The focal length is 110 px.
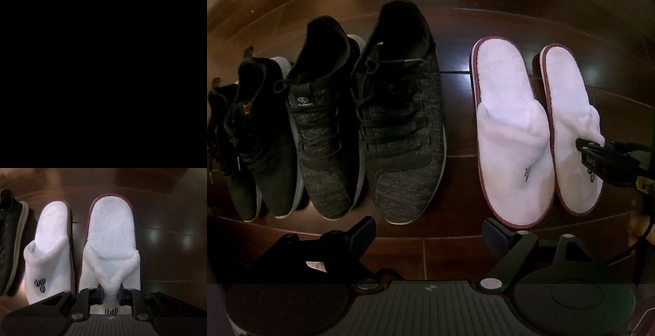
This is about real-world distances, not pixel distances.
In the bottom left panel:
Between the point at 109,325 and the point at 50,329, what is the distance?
31mm

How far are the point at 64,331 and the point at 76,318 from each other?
0.012 metres

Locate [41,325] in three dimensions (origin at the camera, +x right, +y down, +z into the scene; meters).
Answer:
(-0.034, 0.038, 0.043)

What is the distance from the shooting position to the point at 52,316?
0.053m

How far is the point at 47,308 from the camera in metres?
0.060

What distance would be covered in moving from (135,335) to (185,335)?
0.025m

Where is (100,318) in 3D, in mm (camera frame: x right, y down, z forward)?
(-2, 37, 55)

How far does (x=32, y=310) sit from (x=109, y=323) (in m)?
0.050

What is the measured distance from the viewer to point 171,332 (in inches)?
1.42

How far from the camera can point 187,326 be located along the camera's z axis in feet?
0.119

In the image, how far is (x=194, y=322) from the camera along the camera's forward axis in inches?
1.45

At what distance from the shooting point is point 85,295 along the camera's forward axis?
0.278ft

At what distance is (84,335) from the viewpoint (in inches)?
1.61

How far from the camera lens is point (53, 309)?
0.198ft

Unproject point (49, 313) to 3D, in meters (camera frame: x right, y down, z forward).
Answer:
(-0.034, 0.037, 0.055)

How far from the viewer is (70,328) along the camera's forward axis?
0.045 meters
